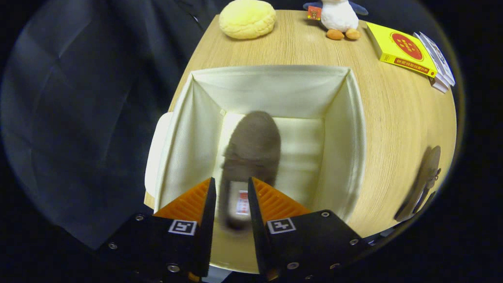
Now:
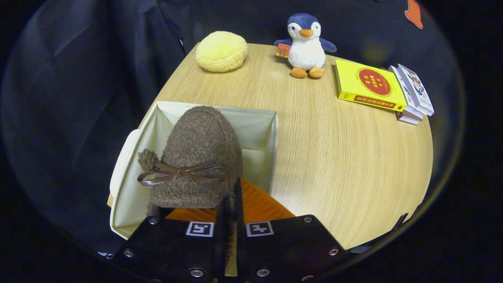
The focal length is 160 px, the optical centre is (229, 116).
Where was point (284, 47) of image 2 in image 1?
[315, 9]
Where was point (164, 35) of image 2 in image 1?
[177, 15]
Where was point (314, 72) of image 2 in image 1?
[350, 34]
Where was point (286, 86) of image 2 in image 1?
[326, 48]
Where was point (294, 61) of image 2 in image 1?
[328, 22]
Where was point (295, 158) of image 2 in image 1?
hidden
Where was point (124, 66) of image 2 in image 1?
[139, 52]
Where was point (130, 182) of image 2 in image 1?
[171, 178]
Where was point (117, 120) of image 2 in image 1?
[143, 108]
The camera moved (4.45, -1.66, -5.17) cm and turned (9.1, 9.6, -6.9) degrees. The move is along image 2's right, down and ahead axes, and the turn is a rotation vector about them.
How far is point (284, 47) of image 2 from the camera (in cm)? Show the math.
Same point in image 1: (315, 9)
Lens distortion: too large to triangulate
Depth ≈ 42.8 cm
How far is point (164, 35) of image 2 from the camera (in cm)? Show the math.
Same point in image 1: (177, 15)
Lens distortion: too large to triangulate
Depth ≈ 73.3 cm
